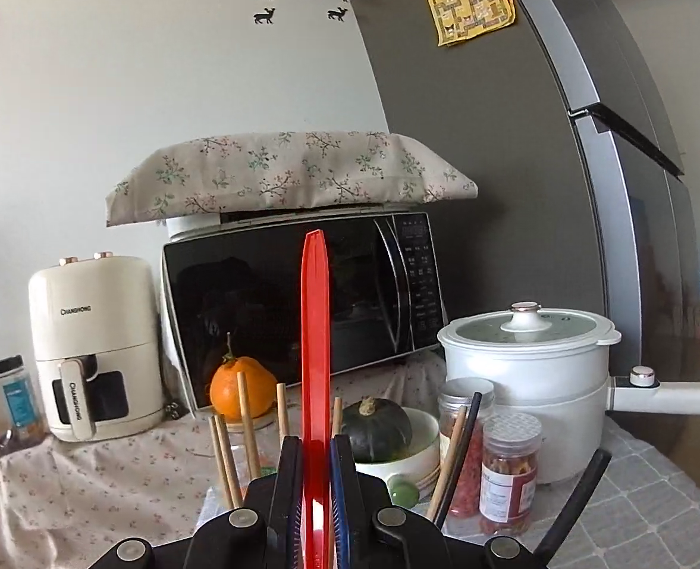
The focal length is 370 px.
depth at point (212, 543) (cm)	5.8
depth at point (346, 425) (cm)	39.8
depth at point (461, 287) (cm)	83.9
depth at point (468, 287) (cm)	82.0
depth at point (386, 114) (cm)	98.4
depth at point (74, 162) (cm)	65.4
